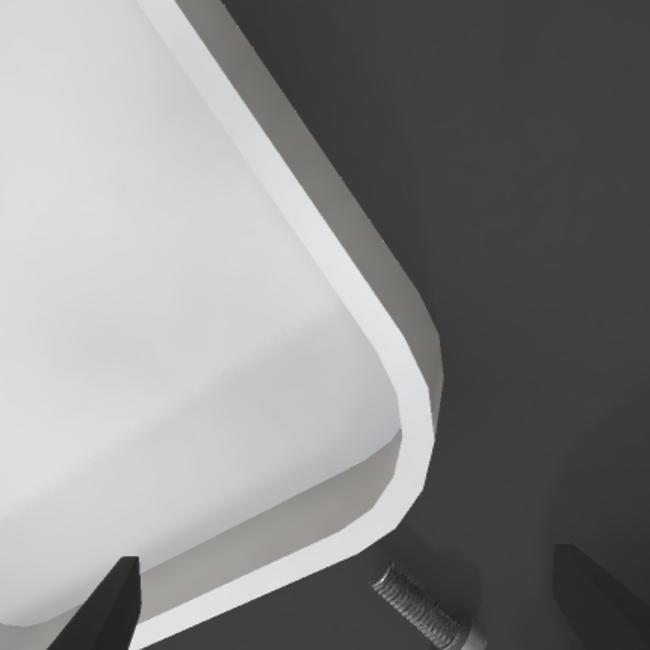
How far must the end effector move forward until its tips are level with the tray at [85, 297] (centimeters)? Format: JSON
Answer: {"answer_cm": 9.3}
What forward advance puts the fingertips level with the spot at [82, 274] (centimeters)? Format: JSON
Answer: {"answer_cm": 9.2}
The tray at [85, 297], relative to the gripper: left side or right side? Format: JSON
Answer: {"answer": "left"}
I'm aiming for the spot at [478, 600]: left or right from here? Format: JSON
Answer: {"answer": "right"}
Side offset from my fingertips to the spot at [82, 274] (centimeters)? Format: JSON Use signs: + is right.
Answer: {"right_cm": -8.0}
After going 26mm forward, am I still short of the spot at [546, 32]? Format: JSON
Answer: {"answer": true}
